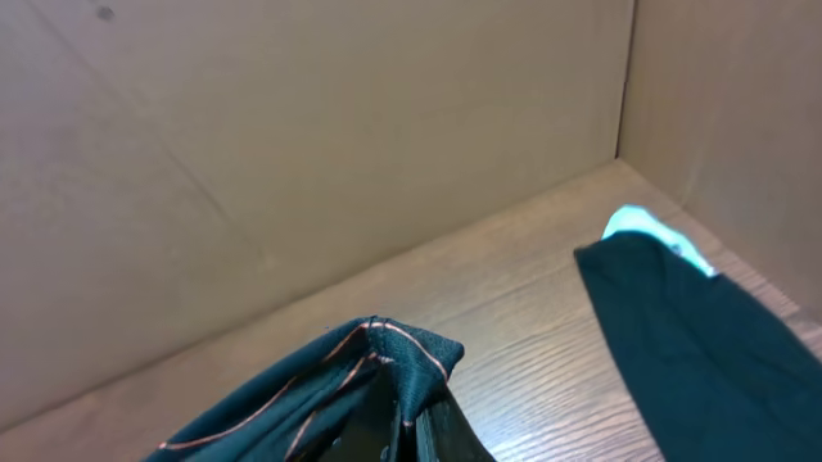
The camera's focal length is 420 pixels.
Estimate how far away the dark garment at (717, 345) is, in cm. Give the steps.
Real span ≈ 20.6 cm
Endpoints: (628, 388), (776, 318)
Span in the image = √((776 - 628)² + (388 - 318)²) = 164 px
Depth = focal length · real span / span in the image = 420 · 20.6 / 164 = 52.8 cm
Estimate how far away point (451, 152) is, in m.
0.659
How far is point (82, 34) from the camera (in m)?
0.399
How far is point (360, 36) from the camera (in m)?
0.487
